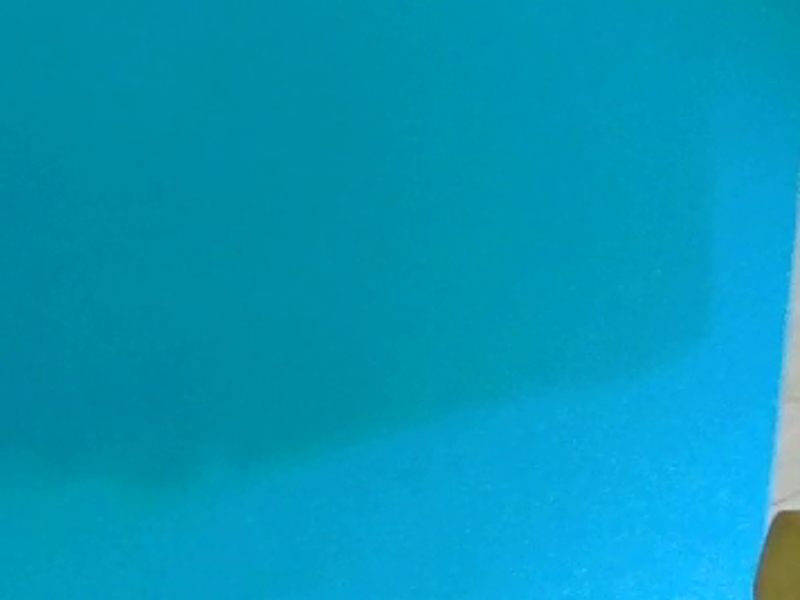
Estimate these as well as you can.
[request] Should the arm shift up or down, in the image from its camera, to be aimed at the sheet located at (230, 138)? Tell me briefly.
[reply] Up, as the camera sees it.
[request] Left or right: where is the sheet located at (230, 138) relative to the jaws? Tell me briefly.
[reply] Left, that's it.
[request] How deep is the sheet located at (230, 138) relative to the fingertips, in the gripper's pointing direction? No need to be exact. Answer in a sentence.
[reply] I'd say 2 inches.
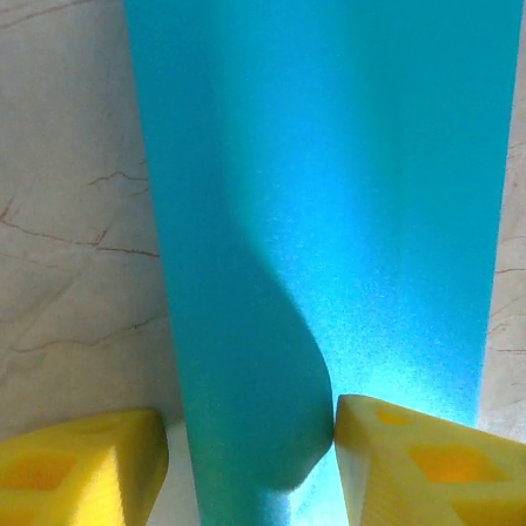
[request] Should the arm shift up or down, in the image from its camera, to be aimed at the paper located at (337, 174)? Tell me briefly.
[reply] Up, as the camera sees it.
[request] Left or right: where is the paper located at (337, 174) relative to the jaws? Tell me briefly.
[reply] Right, that's it.
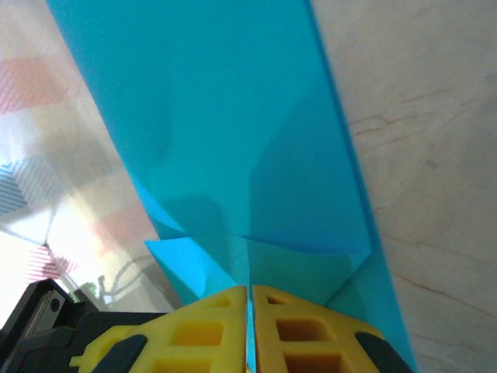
[request] Should the arm shift up or down, in the image from its camera, to be aimed at the sheet located at (218, 117)? Tell me briefly.
[reply] Up, as the camera sees it.
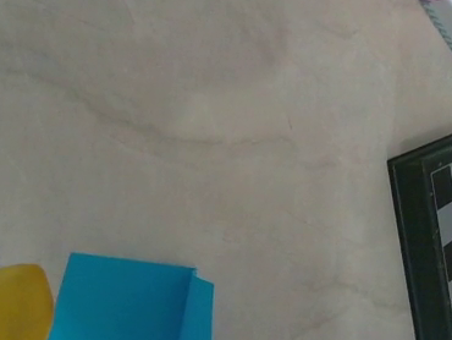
[request] Should the arm shift up or down, in the image from its camera, to be aimed at the paper located at (128, 327)? Tell me briefly.
[reply] Down, as the camera sees it.
